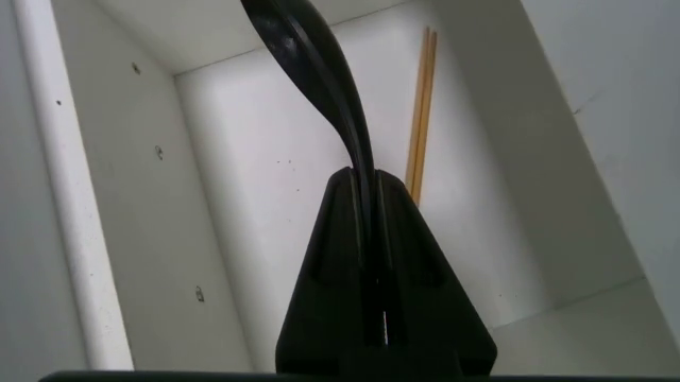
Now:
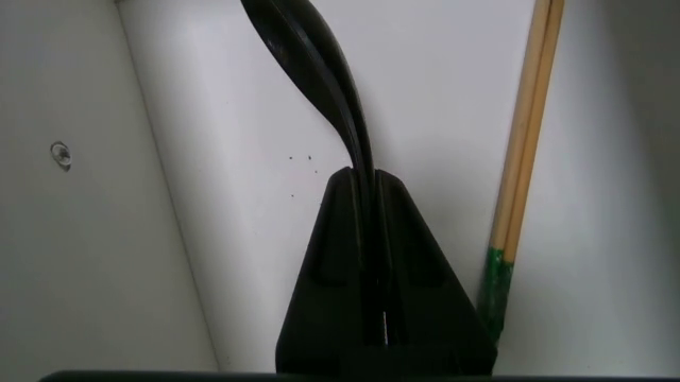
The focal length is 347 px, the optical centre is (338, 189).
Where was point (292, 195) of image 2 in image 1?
[281, 186]
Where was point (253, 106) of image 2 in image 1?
[256, 133]
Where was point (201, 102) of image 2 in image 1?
[224, 131]
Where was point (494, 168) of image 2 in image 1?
[405, 163]
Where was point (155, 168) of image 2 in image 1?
[196, 171]
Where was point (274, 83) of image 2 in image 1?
[269, 118]
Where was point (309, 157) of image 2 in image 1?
[291, 162]
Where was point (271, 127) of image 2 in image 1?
[268, 145]
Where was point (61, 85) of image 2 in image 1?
[155, 119]
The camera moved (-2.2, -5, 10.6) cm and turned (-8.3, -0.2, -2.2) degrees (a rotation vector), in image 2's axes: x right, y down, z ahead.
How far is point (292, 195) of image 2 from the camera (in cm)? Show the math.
In image 1: (281, 186)
Lens distortion: small
Corrected for the turn = (281, 186) rotated by (8.3, 0.2, 2.2) degrees = (283, 133)
Parallax in y = 133 - 195 = -62 px
Pixels from centre = 133 - 189 = -56 px
Depth = (focal length × move down - pixels from centre × move ahead) / parallax = (347 × (-5) - (-56) × 10.6) / (-62) = (-1735 - (-593.6)) / (-62) = -1141.4 / (-62) = 18.4 cm
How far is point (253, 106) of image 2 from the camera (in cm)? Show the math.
In image 1: (256, 133)
Lens distortion: small
Corrected for the turn = (256, 133) rotated by (8.3, 0.2, 2.2) degrees = (258, 77)
Parallax in y = 77 - 106 = -29 px
Pixels from centre = 77 - 189 = -112 px
Depth = (focal length × move down - pixels from centre × move ahead) / parallax = (347 × (-5) - (-112) × 10.6) / (-29) = (-1735 - (-1187.2)) / (-29) = -547.8 / (-29) = 18.9 cm
